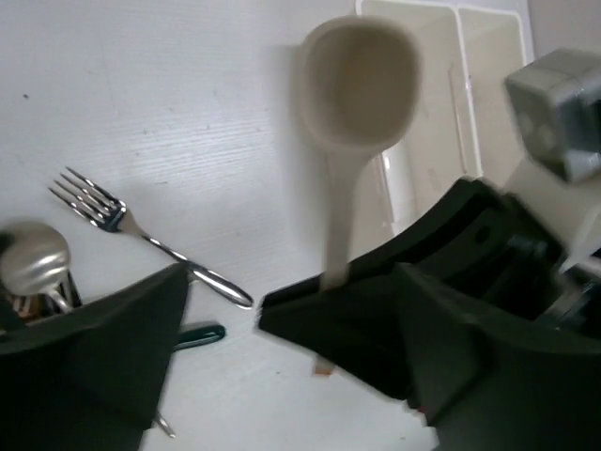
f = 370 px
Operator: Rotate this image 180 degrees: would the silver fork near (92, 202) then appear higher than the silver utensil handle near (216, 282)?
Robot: no
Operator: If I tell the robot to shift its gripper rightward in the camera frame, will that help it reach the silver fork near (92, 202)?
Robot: no
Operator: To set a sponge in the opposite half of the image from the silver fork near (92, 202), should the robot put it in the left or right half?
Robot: right
